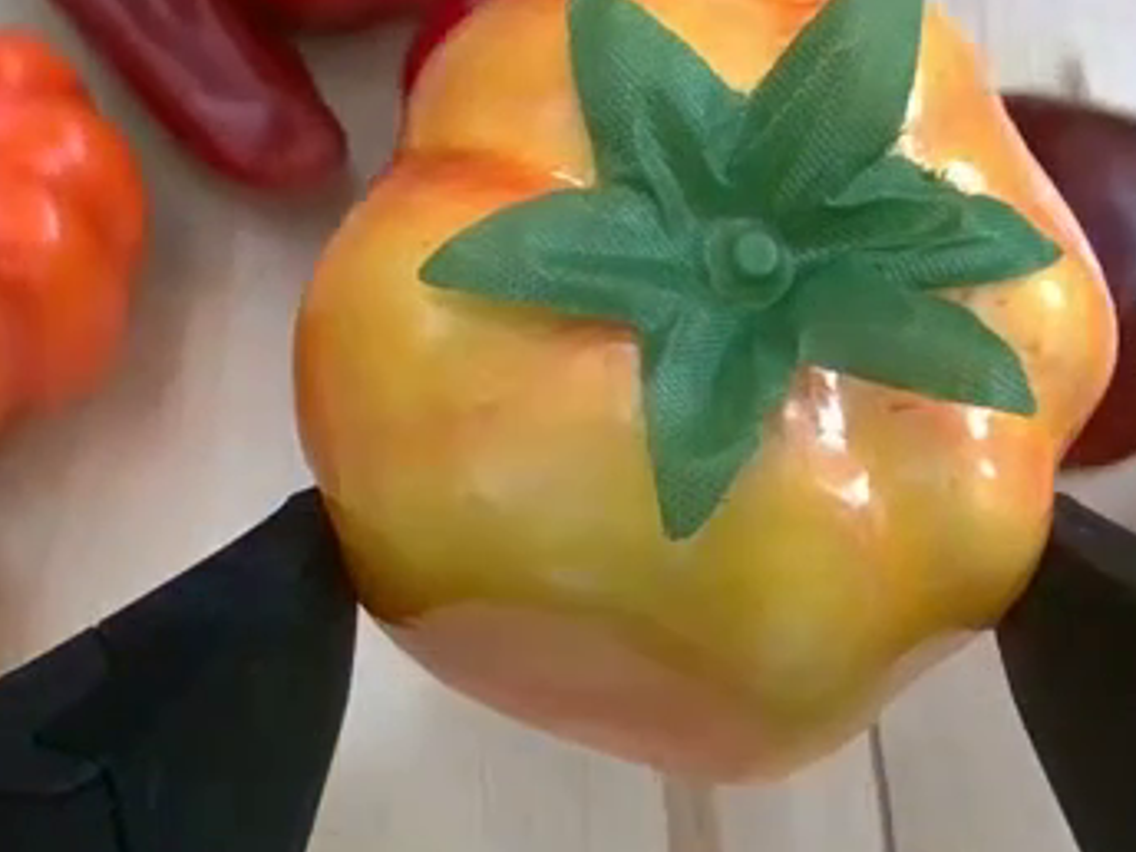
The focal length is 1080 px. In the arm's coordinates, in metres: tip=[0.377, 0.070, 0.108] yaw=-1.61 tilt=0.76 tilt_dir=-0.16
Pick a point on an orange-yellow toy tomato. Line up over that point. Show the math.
Orange-yellow toy tomato: pixel (685, 374)
Spot straight below the gripper: (703, 548)
Gap right in the picture ≈ -0.008 m
Gap up in the picture ≈ 0.005 m
Picture right, in the arm's axes = (cos(yaw), sin(yaw)) = (cos(-1.61), sin(-1.61)) = (-0.039, -0.999)
Picture up, in the arm's axes = (-sin(yaw), cos(yaw)) = (0.999, -0.039)
Move = gap right · picture right + gap up · picture up = -0.008 · (-0.039, -0.999) + 0.005 · (0.999, -0.039) = (0.005, 0.008) m
Target = tip + move = (0.377, 0.070) + (0.005, 0.008) = (0.382, 0.078) m
Distance to move = √(0.005² + 0.008²) = 0.009 m
Lined up before the move (within 0.02 m)? 0.009 < 0.02, so yes
